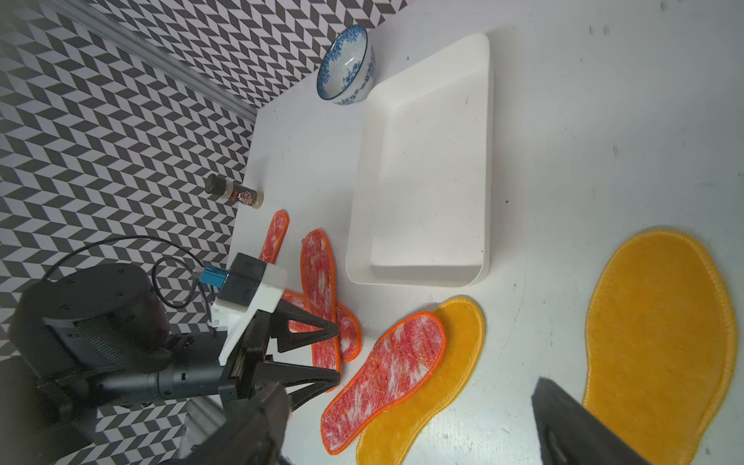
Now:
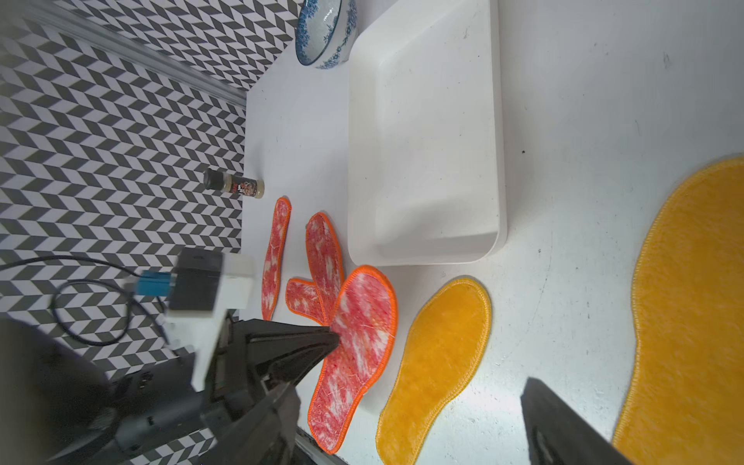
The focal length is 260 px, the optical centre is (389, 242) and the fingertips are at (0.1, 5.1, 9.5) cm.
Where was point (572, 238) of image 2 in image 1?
[541, 277]
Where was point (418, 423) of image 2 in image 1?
[403, 434]
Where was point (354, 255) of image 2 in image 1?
[349, 273]
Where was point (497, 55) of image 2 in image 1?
[491, 122]
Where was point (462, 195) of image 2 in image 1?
[453, 231]
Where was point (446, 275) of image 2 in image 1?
[434, 297]
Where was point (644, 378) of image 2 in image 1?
[592, 399]
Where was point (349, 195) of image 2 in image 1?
[351, 218]
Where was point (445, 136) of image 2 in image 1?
[442, 179]
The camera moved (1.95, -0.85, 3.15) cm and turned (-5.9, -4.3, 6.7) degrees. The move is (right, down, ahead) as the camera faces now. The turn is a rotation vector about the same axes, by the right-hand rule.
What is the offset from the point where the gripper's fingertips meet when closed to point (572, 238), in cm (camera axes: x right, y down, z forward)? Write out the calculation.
Match in image 1: (541, 277)
Lens distortion: small
Corrected for the turn = (541, 277) rotated by (5.9, 4.3, -6.7) degrees = (569, 231)
Shift in y = 231 - 238 = -7 px, too small to triangulate
Estimated depth: about 19.7 cm
Right of the camera = (x - centre x) * depth / focal length = (572 - 389) * 19.7 / 260 = 13.9 cm
Down from the camera = (y - centre y) * depth / focal length = (238 - 242) * 19.7 / 260 = -0.3 cm
From the fingertips = (right, down, depth) - fingertips = (13.9, -0.3, 19.7) - (0.1, 5.1, 9.5) = (13.8, -5.4, 10.2) cm
Would the fingertips close on that exact spot? no
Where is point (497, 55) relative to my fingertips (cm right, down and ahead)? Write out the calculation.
Match in image 1: (491, 122)
Lens distortion: small, but non-square pixels can throw off triangulation
Estimated depth: about 23.2 cm
Right of the camera: about 9.6 cm
Down from the camera: about -15.6 cm
From the fingertips = (right, down, depth) - fingertips = (9.6, -15.6, 23.2) - (0.1, 5.1, 9.5) = (9.5, -20.7, 13.7) cm
Would the fingertips close on that exact spot? no
